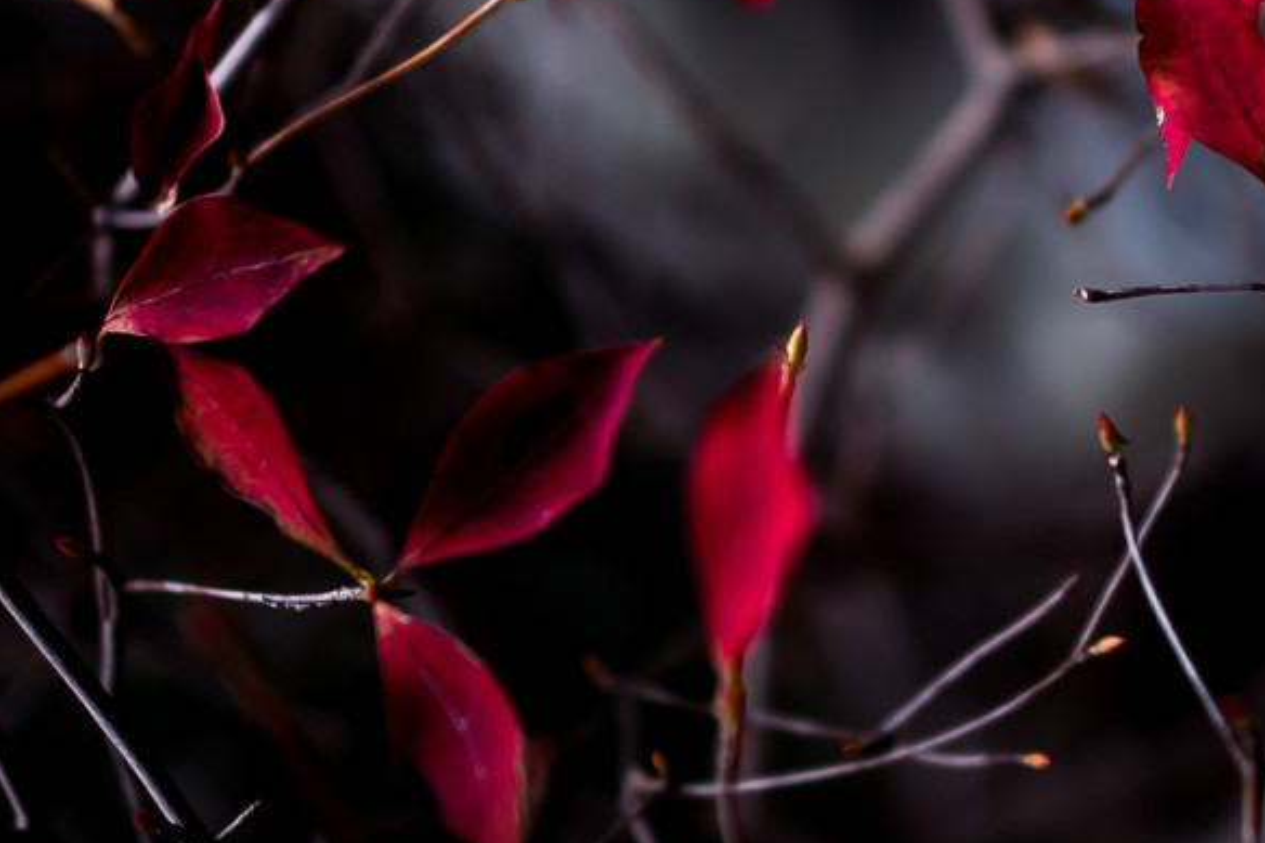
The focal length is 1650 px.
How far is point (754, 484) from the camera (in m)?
0.157
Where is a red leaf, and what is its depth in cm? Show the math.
Position in the image: (746, 512)
Edge pixels: (733, 666), (759, 371)
Span in the image = √((759 - 733)² + (666 - 371)²) = 296 px
True span ≈ 2.8 cm
Depth = focal length × true span / span in the image = 1650 × 2.8 / 296 = 15.6 cm
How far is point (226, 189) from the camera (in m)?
0.185
